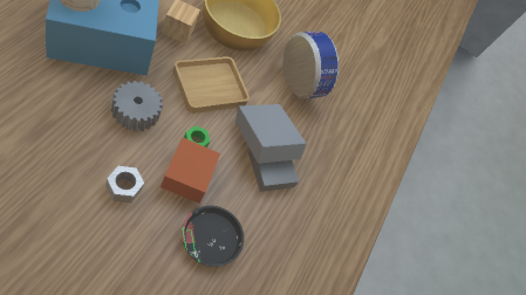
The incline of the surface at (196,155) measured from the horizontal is 0°.
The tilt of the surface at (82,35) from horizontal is 90°.
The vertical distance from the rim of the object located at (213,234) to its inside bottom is 8 mm.
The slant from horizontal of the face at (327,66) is 40°.
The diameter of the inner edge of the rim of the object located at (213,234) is 62 mm.
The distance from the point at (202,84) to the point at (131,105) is 106 mm.
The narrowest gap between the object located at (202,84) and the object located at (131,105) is 33 mm.
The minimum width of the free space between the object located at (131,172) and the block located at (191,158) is 20 mm.
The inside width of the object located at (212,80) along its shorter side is 65 mm.
